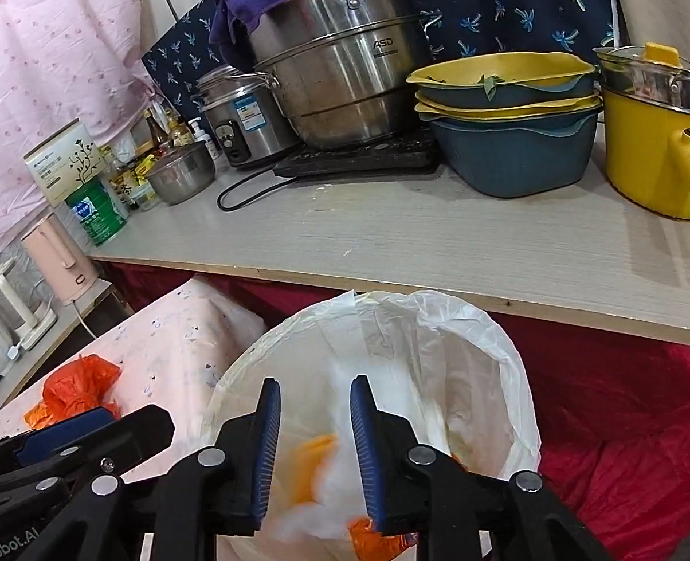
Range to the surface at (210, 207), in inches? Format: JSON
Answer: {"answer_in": 26.7}
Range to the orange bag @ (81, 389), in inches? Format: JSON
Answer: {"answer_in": 12.4}
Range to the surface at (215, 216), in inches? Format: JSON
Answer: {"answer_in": 24.5}
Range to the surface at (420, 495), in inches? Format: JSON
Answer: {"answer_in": 2.7}
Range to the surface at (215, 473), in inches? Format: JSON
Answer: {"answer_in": 2.7}
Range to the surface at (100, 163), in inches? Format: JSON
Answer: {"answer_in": 32.2}
